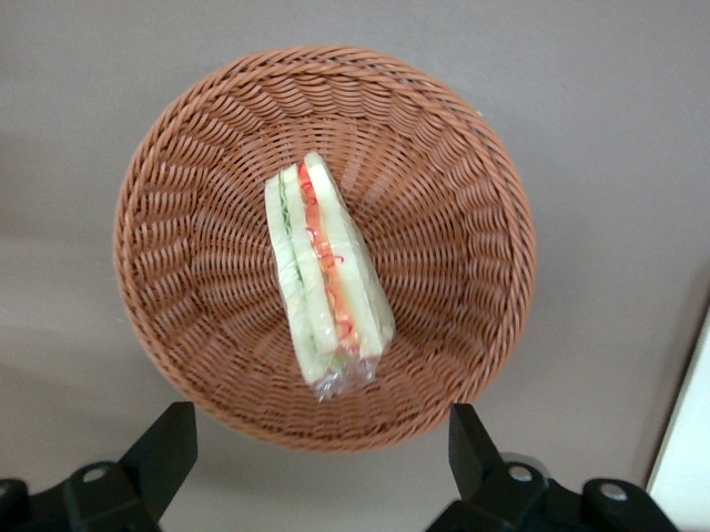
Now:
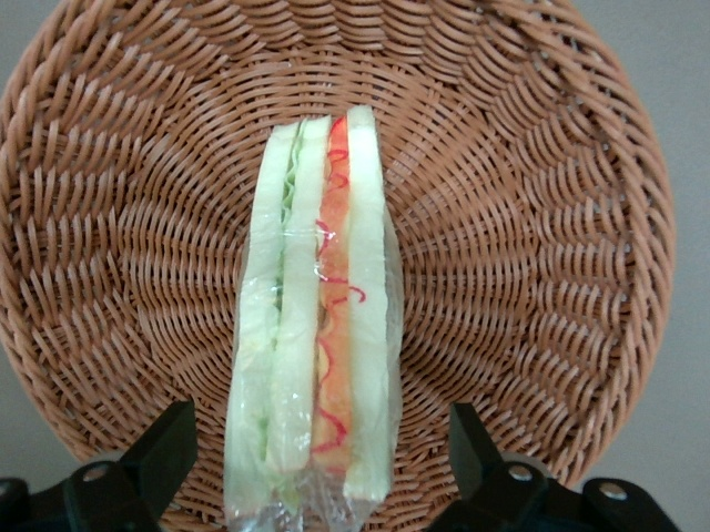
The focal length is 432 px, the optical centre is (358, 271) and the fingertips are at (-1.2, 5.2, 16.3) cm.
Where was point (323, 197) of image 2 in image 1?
[305, 213]
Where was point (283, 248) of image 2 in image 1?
[293, 249]
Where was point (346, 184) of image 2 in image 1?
[316, 201]
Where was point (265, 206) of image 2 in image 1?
[276, 229]
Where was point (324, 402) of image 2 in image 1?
[337, 317]
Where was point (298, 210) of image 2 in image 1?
[294, 225]
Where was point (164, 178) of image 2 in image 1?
[219, 196]
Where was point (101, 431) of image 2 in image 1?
[203, 382]
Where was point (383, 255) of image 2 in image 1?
[347, 234]
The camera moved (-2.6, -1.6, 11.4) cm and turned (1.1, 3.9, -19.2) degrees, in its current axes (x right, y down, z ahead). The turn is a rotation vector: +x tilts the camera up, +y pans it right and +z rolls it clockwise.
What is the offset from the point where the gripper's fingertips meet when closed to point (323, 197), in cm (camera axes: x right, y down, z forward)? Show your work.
In image 1: (305, 213)
Lens distortion: small
Corrected for the turn = (305, 213) rotated by (-1.1, -3.9, 19.2) degrees = (296, 202)
Disparity in x = 296 - 323 = -27 px
Pixels from centre = 296 - 358 = -62 px
Depth = (focal length * move right - pixels from centre * move ahead) / disparity = (432 * (-2.6) - (-62) * 11.4) / (-27) = (-1123.2 - (-706.8)) / (-27) = -416.4 / (-27) = 15.4 cm
Right of the camera = (x - centre x) * depth / focal length = (323 - 358) * 15.4 / 432 = -1.2 cm
Down from the camera = (y - centre y) * depth / focal length = (197 - 271) * 15.4 / 432 = -2.6 cm
From the fingertips = (right, down, depth) - fingertips = (-1.2, -2.6, 15.4) - (-1.2, 5.2, 16.3) = (0.0, -7.8, -0.9) cm
Is that point where the fingertips would close? no
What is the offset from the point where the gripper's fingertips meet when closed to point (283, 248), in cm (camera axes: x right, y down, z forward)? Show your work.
In image 1: (293, 249)
Lens distortion: small
Corrected for the turn = (293, 249) rotated by (-1.1, -3.9, 19.2) degrees = (273, 232)
Disparity in y = 232 - 248 = -16 px
Pixels from centre = 232 - 271 = -39 px
Depth = (focal length * move down - pixels from centre * move ahead) / disparity = (432 * (-1.6) - (-39) * 11.4) / (-16) = (-691.2 - (-444.6)) / (-16) = -246.6 / (-16) = 15.4 cm
Right of the camera = (x - centre x) * depth / focal length = (283 - 358) * 15.4 / 432 = -2.7 cm
Down from the camera = (y - centre y) * depth / focal length = (248 - 271) * 15.4 / 432 = -0.8 cm
From the fingertips = (right, down, depth) - fingertips = (-2.7, -0.8, 15.4) - (-1.2, 5.2, 16.3) = (-1.5, -6.0, -0.9) cm
Is that point where the fingertips would close? no
